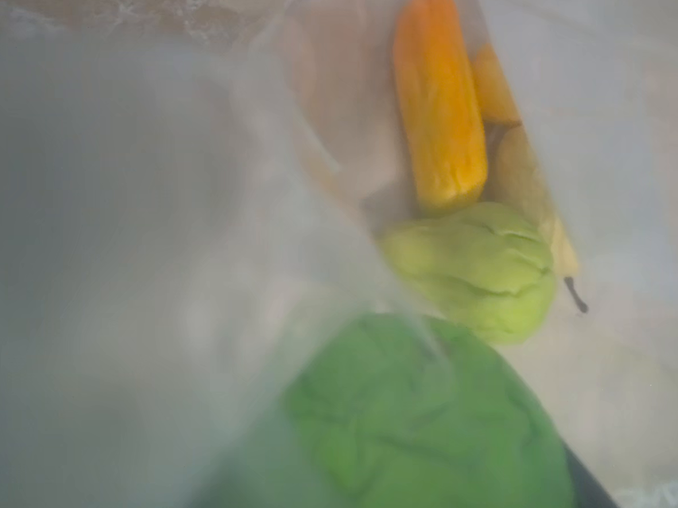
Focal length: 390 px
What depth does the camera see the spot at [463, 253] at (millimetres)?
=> Maybe 178 mm.
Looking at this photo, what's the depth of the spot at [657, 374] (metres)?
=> The spot at [657, 374] sits about 0.283 m away.
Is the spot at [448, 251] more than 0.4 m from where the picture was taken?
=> Nope
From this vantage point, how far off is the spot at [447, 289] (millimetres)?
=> Its depth is about 182 mm.
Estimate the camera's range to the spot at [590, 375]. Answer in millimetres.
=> It's roughly 266 mm from the lens.
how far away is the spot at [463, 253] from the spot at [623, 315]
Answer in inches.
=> About 7.5 in, straight-line.
